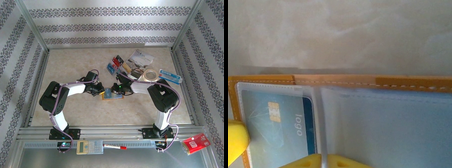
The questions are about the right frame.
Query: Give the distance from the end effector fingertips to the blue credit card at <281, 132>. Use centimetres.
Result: About 3.3 centimetres
